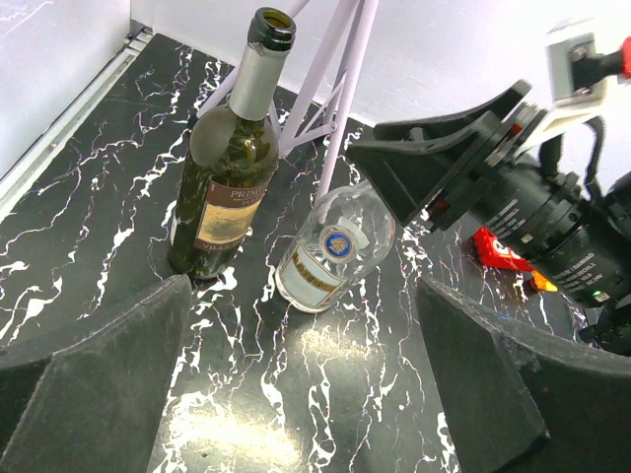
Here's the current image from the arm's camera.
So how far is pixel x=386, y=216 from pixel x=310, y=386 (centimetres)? approximately 20.5cm
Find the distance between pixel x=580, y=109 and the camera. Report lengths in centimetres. approximately 20.4cm
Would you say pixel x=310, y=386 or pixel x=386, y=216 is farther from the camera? pixel x=310, y=386
